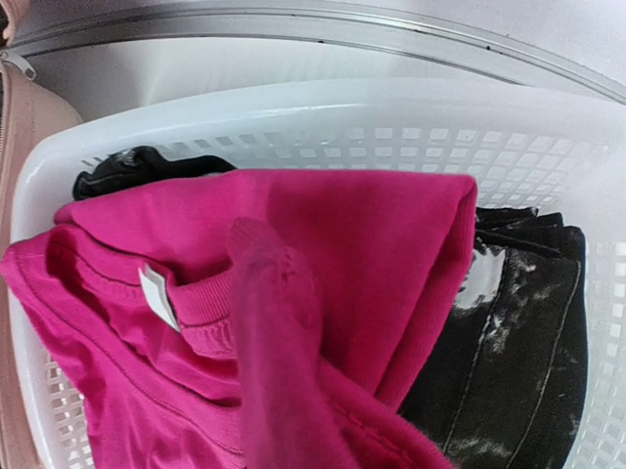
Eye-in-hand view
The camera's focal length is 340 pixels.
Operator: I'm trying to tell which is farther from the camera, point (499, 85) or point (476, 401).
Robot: Point (476, 401)
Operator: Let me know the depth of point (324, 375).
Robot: 7.1 cm
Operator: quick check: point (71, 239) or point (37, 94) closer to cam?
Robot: Point (71, 239)
